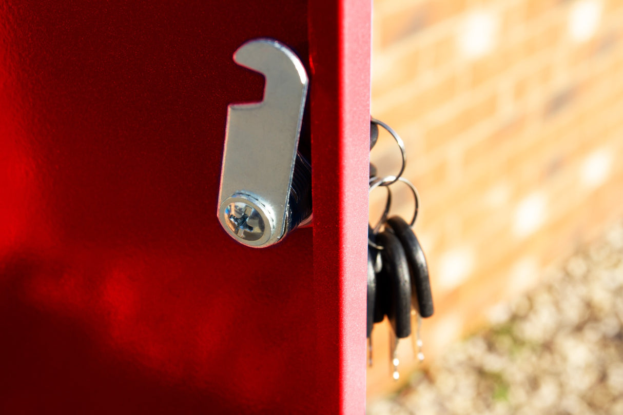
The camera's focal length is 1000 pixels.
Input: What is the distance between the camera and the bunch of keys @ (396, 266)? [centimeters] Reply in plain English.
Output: The camera is separated from the bunch of keys @ (396, 266) by 27 cm.
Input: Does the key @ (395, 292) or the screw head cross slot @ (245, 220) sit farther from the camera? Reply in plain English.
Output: As for the key @ (395, 292) and the screw head cross slot @ (245, 220), the farther away is the key.
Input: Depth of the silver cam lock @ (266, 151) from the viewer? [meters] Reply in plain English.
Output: The silver cam lock @ (266, 151) lies at roughly 0.22 m from the camera.
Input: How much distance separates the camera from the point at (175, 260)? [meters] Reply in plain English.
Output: The point at (175, 260) appears at a camera distance of 0.26 m.
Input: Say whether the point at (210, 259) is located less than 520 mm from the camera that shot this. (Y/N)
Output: Y
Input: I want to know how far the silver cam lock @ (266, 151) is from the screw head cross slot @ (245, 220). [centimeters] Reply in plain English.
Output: From the silver cam lock @ (266, 151) to the screw head cross slot @ (245, 220) it is 2 cm.
